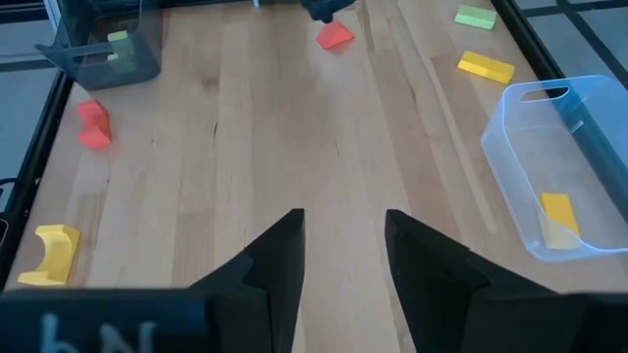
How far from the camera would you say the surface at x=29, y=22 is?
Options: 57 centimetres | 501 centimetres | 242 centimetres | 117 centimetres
57 centimetres
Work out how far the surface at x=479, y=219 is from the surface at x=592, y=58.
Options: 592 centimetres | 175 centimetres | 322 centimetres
175 centimetres
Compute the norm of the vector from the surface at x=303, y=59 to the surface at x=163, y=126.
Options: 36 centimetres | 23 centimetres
23 centimetres
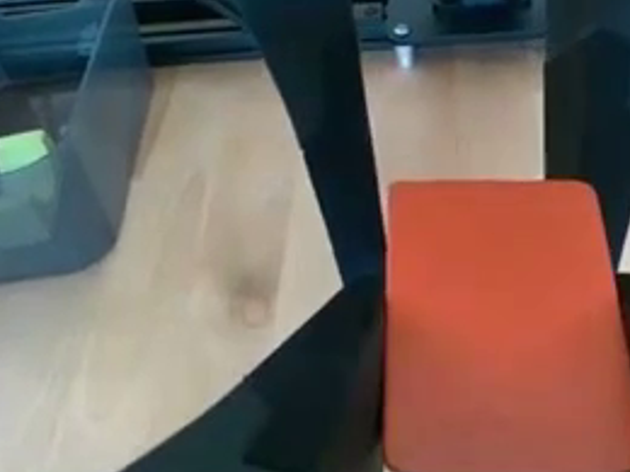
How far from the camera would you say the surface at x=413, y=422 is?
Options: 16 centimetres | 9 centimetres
9 centimetres
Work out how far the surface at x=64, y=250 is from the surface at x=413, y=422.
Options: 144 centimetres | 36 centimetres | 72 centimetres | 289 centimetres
36 centimetres
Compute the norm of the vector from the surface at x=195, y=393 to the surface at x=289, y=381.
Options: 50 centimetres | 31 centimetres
31 centimetres
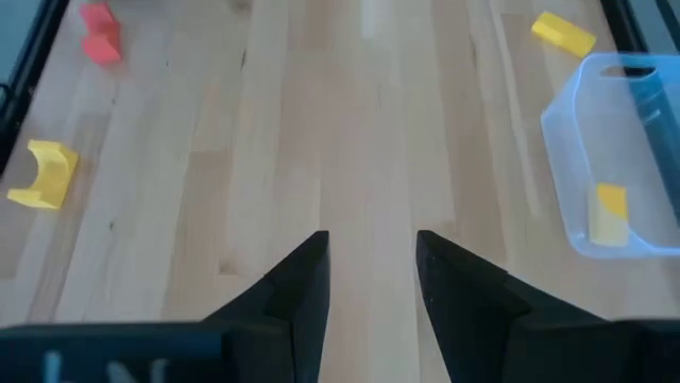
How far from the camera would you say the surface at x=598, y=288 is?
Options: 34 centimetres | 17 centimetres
34 centimetres
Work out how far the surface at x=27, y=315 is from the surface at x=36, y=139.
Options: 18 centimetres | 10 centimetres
18 centimetres
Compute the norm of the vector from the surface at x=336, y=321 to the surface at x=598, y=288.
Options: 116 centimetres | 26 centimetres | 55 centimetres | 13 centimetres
26 centimetres
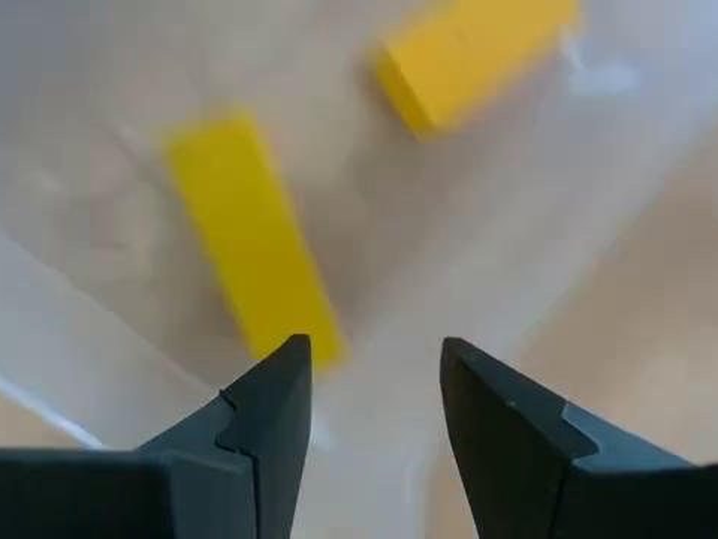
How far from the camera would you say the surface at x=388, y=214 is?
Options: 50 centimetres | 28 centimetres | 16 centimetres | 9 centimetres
16 centimetres
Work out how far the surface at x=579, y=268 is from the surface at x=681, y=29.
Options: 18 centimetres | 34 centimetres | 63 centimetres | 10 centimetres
10 centimetres
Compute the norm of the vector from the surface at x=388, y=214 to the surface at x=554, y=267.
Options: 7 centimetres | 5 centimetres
7 centimetres
